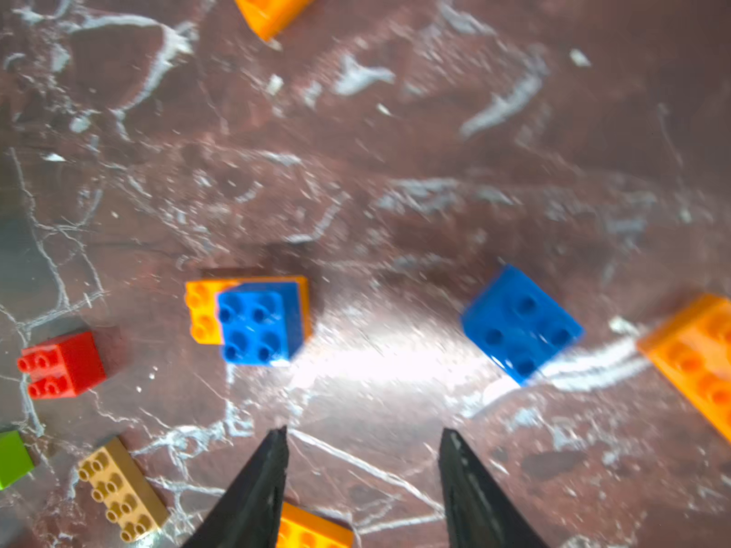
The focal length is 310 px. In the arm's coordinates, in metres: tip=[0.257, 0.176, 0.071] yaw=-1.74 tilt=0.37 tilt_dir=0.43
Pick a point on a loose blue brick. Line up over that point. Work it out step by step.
Loose blue brick: pixel (520, 325)
Going straight down, the gripper lands at: (389, 356)
Gap right in the picture ≈ 0.053 m
Gap up in the picture ≈ 0.027 m
Picture right, in the arm's axes = (cos(yaw), sin(yaw)) = (cos(-1.74), sin(-1.74)) = (-0.168, -0.986)
Picture up, in the arm's axes = (-sin(yaw), cos(yaw)) = (0.986, -0.168)
Move = gap right * picture right + gap up * picture up = 0.053 * (-0.168, -0.986) + 0.027 * (0.986, -0.168) = (0.018, -0.057) m
Target = tip + move = (0.257, 0.176) + (0.018, -0.057) = (0.275, 0.119) m
Length of the move = sqrt(0.018^2 + (-0.057)^2) = 0.060 m
Lined up before the move (within 0.02 m)? 0.060 >= 0.02, so no
